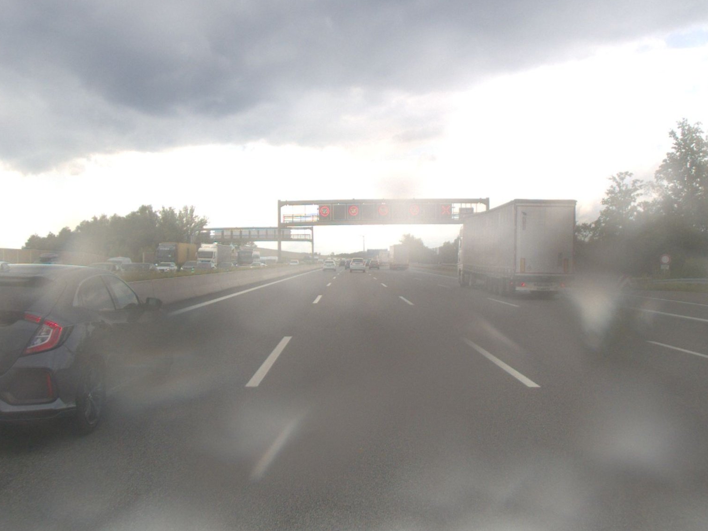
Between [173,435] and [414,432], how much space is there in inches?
84.0

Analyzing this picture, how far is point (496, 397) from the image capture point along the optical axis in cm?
854

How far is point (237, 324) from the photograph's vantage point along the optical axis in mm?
17785

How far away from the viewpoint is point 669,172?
6555cm

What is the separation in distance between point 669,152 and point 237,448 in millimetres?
66428

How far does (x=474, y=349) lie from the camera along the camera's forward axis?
43.5 feet

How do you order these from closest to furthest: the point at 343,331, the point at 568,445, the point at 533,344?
the point at 568,445
the point at 533,344
the point at 343,331

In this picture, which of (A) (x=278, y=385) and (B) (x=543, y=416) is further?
(A) (x=278, y=385)

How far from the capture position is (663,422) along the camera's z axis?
732 cm

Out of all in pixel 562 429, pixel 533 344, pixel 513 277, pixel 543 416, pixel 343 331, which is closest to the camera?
pixel 562 429

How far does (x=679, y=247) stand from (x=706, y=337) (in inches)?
2120

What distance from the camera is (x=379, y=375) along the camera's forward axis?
10.0m

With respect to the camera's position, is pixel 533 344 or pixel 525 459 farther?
pixel 533 344

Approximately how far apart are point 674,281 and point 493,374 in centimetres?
4428

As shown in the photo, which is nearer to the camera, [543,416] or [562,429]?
[562,429]

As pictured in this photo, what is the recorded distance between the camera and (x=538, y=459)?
599 centimetres

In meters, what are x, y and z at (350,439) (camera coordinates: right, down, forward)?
(-0.04, 1.46, 6.66)

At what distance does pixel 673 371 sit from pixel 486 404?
3.91m

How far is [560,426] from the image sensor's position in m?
7.14

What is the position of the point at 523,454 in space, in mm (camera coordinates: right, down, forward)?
(1379, 1461, 6121)

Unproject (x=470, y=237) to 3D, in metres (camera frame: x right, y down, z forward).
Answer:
(6.57, -1.49, 42.33)

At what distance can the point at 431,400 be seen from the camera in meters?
8.38

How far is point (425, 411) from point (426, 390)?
1432 mm
